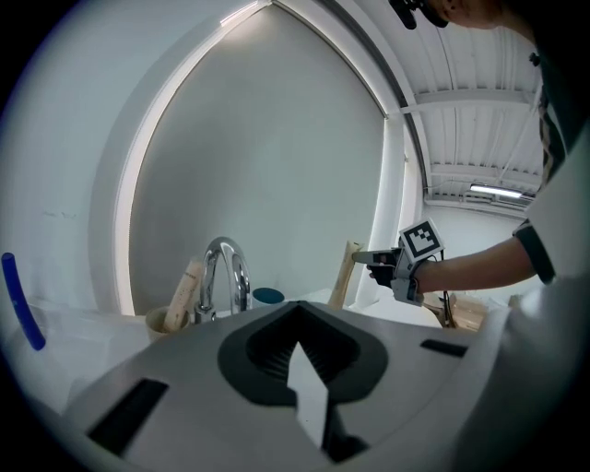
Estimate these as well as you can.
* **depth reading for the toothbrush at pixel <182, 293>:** 0.200 m
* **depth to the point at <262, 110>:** 0.391 m
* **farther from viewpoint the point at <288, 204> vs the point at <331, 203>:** the point at <331, 203>
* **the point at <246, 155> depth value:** 0.400 m
